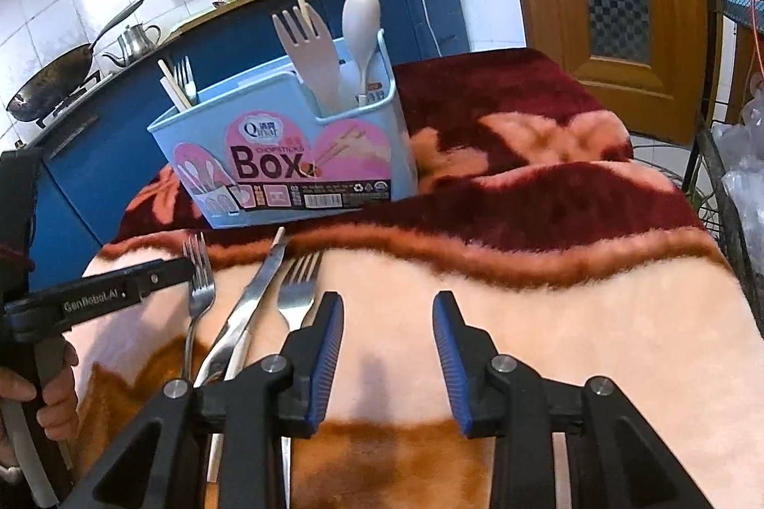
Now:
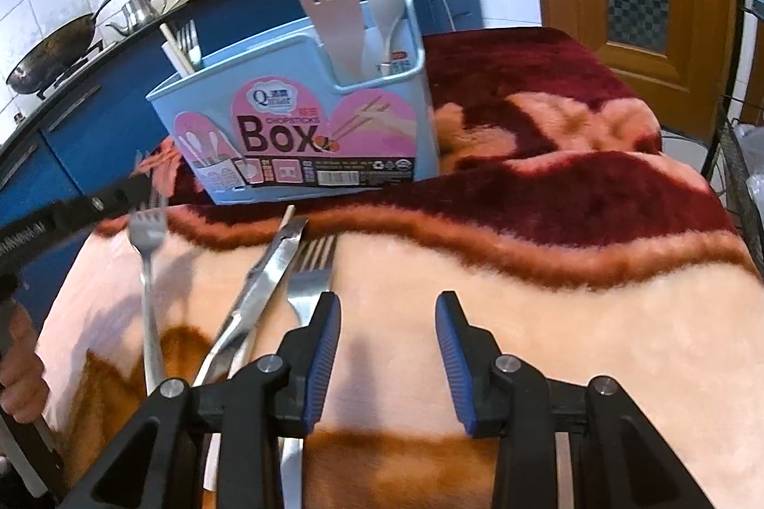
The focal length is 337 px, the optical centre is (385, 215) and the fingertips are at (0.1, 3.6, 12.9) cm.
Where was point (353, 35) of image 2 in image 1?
[330, 71]
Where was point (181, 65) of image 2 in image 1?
[178, 99]
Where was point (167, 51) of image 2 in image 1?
[165, 86]
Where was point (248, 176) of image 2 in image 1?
[242, 201]
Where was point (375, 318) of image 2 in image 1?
[360, 324]
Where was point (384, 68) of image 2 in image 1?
[362, 99]
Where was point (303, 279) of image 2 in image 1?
[292, 291]
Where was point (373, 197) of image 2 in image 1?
[354, 217]
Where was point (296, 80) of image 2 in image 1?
[281, 113]
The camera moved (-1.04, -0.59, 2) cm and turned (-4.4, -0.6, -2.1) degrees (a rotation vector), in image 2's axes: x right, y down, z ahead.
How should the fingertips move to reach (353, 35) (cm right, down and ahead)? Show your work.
In image 1: (330, 71)
Lens distortion: too large to triangulate
Depth by eye ≈ 14.7 cm
Right of the camera ≈ -1.6 cm
Down from the camera ≈ -8.8 cm
From the fingertips = (right, down, depth) - fingertips = (-1.6, -8.8, 14.7) - (0.1, 3.6, 12.9) = (-1.7, -12.4, 1.8) cm
Between the fingers? no
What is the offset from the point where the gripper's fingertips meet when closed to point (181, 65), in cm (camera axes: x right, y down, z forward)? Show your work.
In image 1: (178, 99)
Lens distortion: too large to triangulate
Depth by eye ≈ 21.5 cm
Right of the camera ≈ -16.4 cm
Down from the camera ≈ -12.1 cm
From the fingertips = (right, down, depth) - fingertips = (-16.4, -12.1, 21.5) - (0.1, 3.6, 12.9) = (-16.5, -15.7, 8.6) cm
Between the fingers? no
